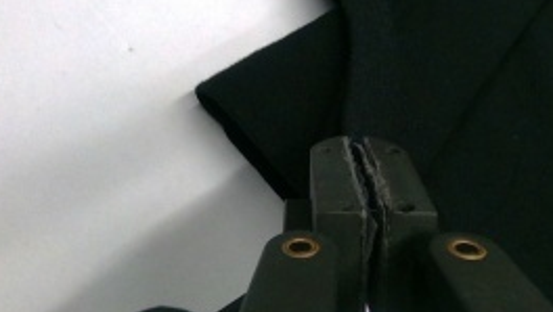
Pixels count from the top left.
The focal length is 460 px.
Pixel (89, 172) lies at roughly 134 millimetres from the camera.
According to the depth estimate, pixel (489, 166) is 162 millimetres from the camera.
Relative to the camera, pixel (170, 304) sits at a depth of 122 millimetres.
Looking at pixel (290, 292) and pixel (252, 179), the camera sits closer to pixel (290, 292).
